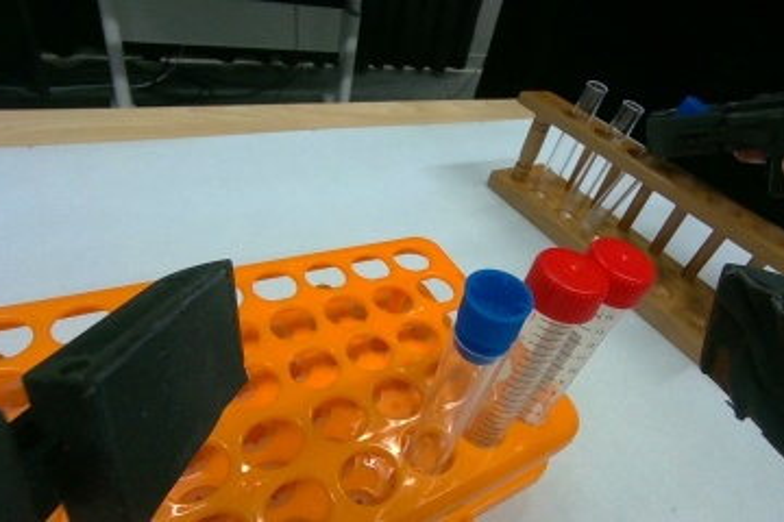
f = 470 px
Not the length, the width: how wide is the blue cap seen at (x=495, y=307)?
1.4 cm
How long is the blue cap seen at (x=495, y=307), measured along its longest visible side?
2.3 cm
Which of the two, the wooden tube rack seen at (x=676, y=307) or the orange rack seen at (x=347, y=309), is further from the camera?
The wooden tube rack
